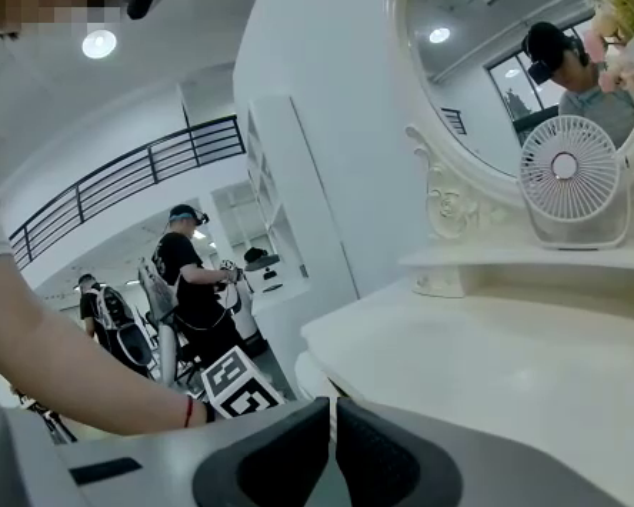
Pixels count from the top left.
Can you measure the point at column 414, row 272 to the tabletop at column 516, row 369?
About 33 cm
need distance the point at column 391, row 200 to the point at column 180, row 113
About 458 cm
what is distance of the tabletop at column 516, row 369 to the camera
About 16 cm
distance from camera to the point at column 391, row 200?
About 70 cm
